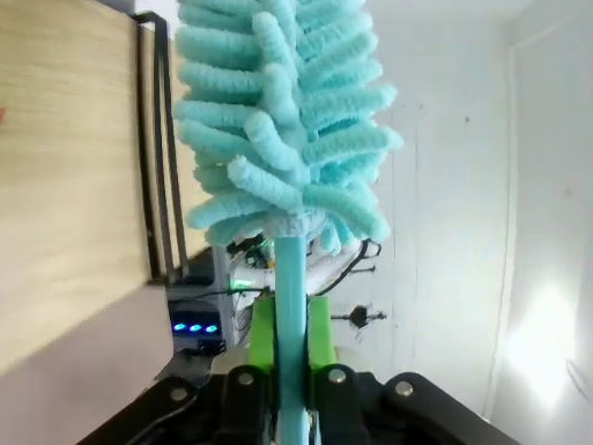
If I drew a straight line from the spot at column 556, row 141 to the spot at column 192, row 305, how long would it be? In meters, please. 2.42
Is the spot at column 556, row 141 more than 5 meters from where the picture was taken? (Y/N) N.
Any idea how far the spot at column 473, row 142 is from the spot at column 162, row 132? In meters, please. 3.25
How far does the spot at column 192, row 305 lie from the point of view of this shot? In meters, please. 2.29
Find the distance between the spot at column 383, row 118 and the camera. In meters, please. 3.27
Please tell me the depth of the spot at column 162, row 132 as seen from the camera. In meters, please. 0.29
